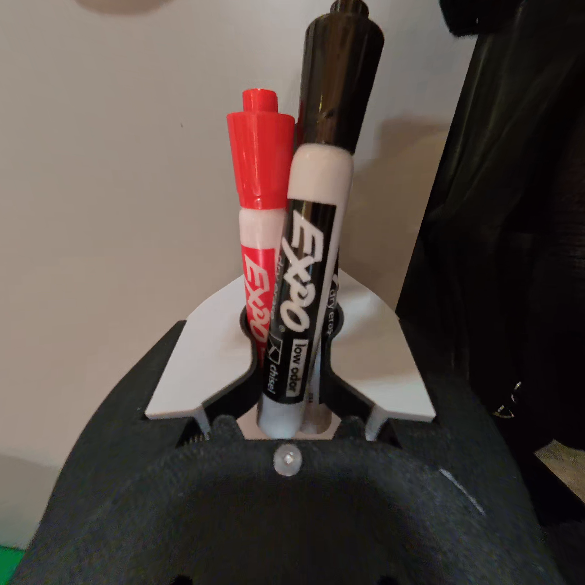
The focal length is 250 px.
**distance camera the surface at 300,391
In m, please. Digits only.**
0.084

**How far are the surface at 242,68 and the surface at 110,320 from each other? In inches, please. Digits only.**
6.9

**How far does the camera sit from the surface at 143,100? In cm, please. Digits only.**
13.9

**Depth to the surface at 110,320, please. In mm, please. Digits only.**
165

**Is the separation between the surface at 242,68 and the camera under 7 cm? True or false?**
False.

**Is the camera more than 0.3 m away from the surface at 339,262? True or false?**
False.

